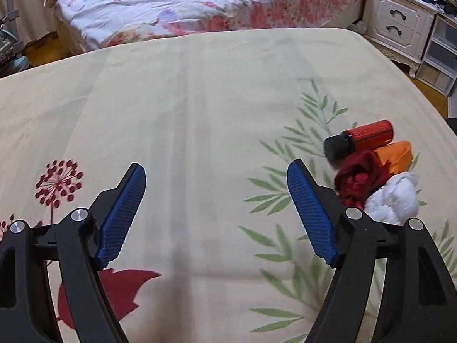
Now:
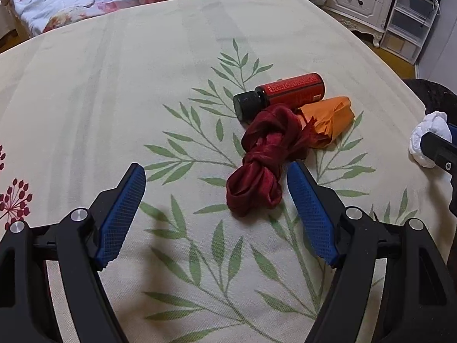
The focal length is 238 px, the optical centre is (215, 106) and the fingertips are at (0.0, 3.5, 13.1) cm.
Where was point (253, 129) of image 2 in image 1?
[346, 169]
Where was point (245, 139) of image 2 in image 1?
[338, 177]
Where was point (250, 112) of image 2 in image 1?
[340, 154]
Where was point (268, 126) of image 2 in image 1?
[357, 168]
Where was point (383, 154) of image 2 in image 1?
[432, 190]
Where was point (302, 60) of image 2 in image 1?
[370, 104]
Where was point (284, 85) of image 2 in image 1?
[366, 131]
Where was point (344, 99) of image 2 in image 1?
[406, 143]
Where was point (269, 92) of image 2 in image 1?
[355, 137]
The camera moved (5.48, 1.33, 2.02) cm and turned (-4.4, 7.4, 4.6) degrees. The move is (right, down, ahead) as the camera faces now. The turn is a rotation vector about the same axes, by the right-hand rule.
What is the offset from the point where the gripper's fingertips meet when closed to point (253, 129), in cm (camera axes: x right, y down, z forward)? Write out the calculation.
In image 1: (346, 169)
Lens distortion: too large to triangulate
Depth ≈ 14.5 cm
Right of the camera = (x - centre x) · depth / focal length = (253 - 215) · 14.5 / 238 = 2.3 cm
Down from the camera = (y - centre y) · depth / focal length = (129 - 106) · 14.5 / 238 = 1.4 cm
Offset = (right, down, depth) - fingertips = (2.3, 1.4, 14.5) - (0.0, 3.5, 13.1) = (2.3, -2.1, 1.4) cm
Is that point where the fingertips would close? no
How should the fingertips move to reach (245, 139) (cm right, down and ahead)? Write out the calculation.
In image 1: (338, 177)
Lens distortion: too large to triangulate
Depth ≈ 14.7 cm
Right of the camera = (x - centre x) · depth / focal length = (245 - 215) · 14.7 / 238 = 1.9 cm
Down from the camera = (y - centre y) · depth / focal length = (139 - 106) · 14.7 / 238 = 2.0 cm
Offset = (right, down, depth) - fingertips = (1.9, 2.0, 14.7) - (0.0, 3.5, 13.1) = (1.9, -1.5, 1.6) cm
Is that point where the fingertips would close? no
